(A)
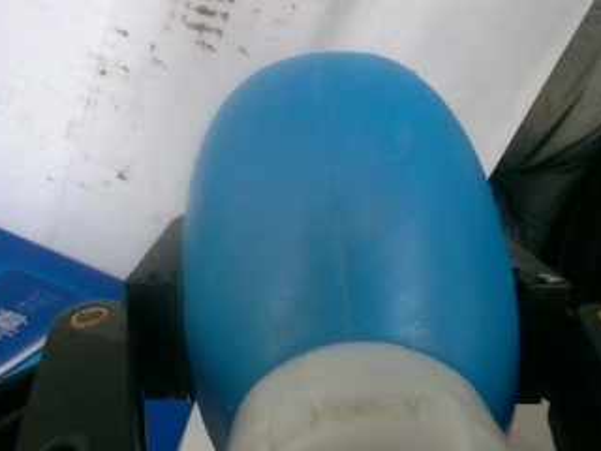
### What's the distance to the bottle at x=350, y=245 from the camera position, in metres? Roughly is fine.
0.07

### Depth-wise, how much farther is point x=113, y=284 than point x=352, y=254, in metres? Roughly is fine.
0.26

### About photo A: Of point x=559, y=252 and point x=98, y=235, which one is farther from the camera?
point x=559, y=252

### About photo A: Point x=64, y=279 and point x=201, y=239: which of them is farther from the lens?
point x=64, y=279

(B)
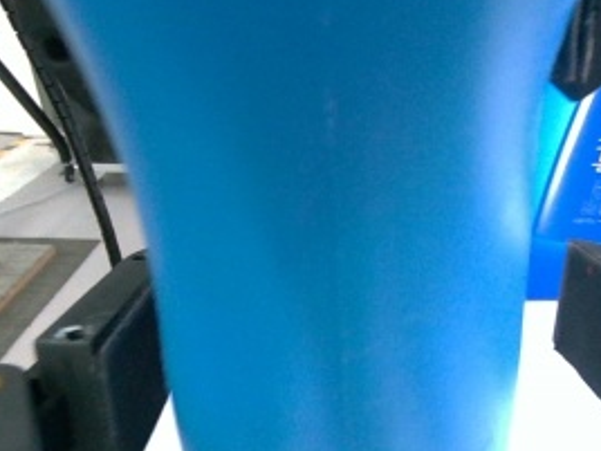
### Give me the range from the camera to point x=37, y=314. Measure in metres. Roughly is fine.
1.37

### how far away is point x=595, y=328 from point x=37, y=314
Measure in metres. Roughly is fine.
1.52

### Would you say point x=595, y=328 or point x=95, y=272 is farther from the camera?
point x=95, y=272

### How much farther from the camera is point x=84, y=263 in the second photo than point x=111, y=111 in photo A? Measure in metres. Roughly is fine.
1.30

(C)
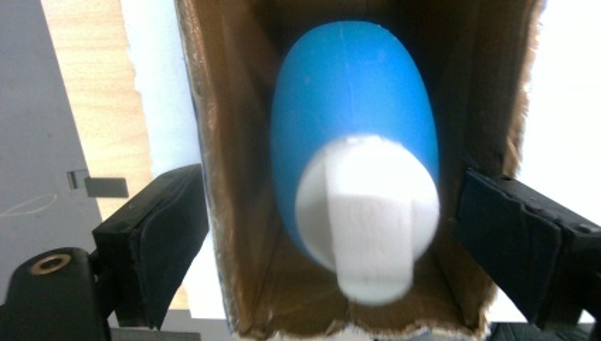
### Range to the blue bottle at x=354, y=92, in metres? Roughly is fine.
0.08

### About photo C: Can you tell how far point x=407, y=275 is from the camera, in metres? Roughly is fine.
0.08

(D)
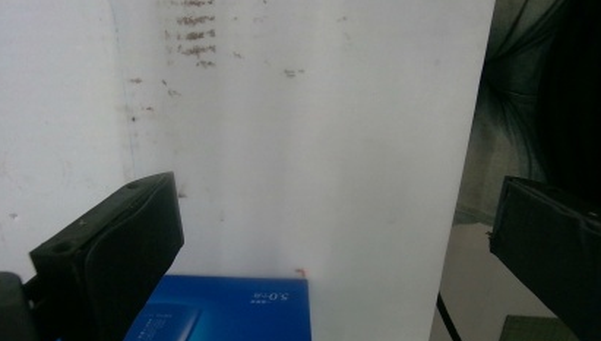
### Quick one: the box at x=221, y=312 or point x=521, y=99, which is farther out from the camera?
point x=521, y=99

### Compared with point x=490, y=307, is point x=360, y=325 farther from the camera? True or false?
False.

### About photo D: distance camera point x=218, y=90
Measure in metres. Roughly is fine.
0.26

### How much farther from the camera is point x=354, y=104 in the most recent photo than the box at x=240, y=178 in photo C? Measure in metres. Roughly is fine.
0.15

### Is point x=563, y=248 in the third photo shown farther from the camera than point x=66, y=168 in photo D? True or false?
False.

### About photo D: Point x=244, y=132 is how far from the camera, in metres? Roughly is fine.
0.28

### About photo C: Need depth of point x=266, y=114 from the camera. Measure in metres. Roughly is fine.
0.17

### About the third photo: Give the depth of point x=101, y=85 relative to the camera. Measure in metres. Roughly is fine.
0.28

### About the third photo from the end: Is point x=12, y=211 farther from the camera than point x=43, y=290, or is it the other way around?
point x=12, y=211

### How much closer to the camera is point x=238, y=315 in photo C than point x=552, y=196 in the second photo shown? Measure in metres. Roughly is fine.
0.14

